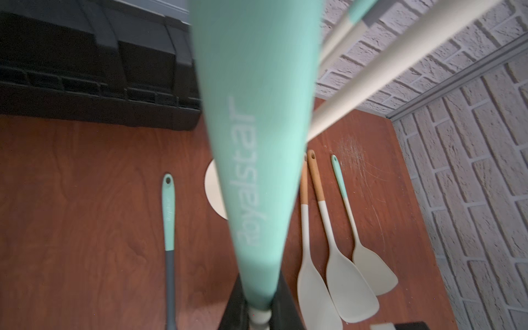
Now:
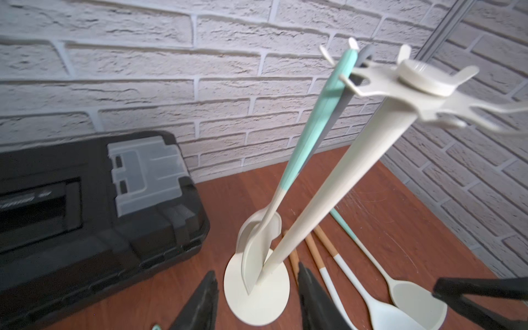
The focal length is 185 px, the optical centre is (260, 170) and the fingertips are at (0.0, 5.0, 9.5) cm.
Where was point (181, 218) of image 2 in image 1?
[188, 53]
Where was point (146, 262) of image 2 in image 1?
[134, 92]
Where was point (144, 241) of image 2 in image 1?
[138, 57]
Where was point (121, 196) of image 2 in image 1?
out of view
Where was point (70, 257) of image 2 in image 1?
[38, 10]
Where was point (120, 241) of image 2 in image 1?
[108, 32]
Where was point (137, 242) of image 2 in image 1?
[129, 50]
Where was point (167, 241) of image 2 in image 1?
[163, 80]
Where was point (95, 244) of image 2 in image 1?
[73, 11]
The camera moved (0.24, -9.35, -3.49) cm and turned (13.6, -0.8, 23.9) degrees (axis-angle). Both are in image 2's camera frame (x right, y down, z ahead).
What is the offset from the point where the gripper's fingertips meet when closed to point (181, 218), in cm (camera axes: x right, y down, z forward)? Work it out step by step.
In image 1: (188, 53)
Lens distortion: small, but non-square pixels can throw off triangulation
Depth ≈ 26.2 cm
Right of the camera ≈ -11.1 cm
Down from the camera ≈ 6.4 cm
From the fingertips = (right, down, depth) - fingertips = (-11.1, 6.4, 26.2) - (0.0, 5.0, 9.5) = (-11.1, 1.4, 16.7) cm
Between the fingers? no
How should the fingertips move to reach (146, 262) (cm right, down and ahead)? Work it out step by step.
In image 1: (134, 92)
Lens distortion: small, but non-square pixels can throw off triangulation
Depth ≈ 27.2 cm
Right of the camera ≈ -16.6 cm
Down from the camera ≈ 12.7 cm
From the fingertips = (right, down, depth) - fingertips = (-16.6, 12.7, 27.2) - (0.0, 5.0, 9.5) = (-16.6, 7.7, 17.7) cm
Between the fingers? no
